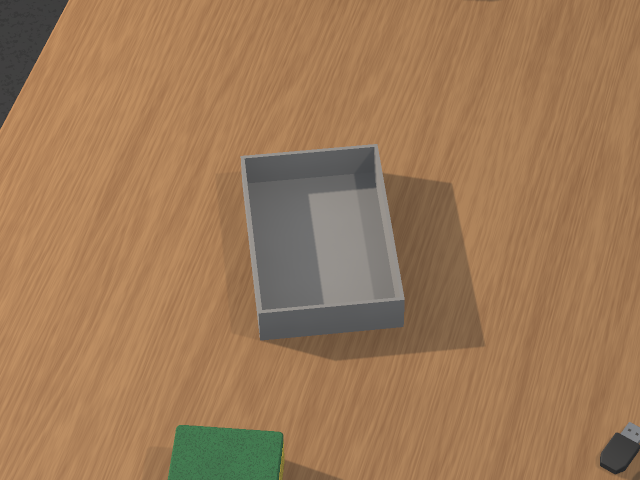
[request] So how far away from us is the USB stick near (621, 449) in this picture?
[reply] 3.9 ft.
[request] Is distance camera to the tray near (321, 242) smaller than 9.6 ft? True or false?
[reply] True.
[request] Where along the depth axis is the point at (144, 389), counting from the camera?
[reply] 4.1 ft.
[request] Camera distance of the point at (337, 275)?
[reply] 4.2 ft.
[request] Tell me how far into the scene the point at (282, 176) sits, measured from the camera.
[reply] 4.4 ft.
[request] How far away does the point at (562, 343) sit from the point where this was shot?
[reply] 4.1 ft.
